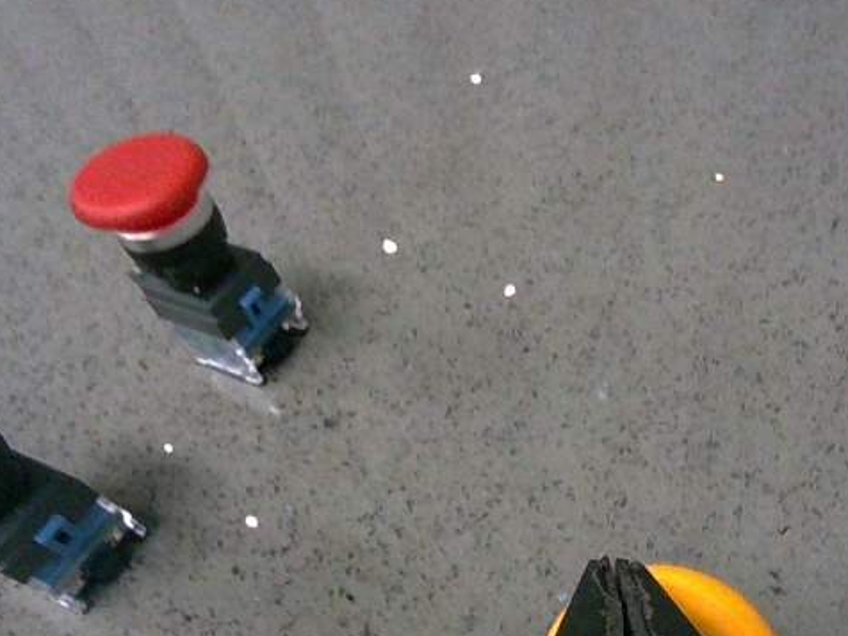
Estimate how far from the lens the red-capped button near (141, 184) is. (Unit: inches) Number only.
7.7
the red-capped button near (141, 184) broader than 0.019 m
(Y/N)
Y
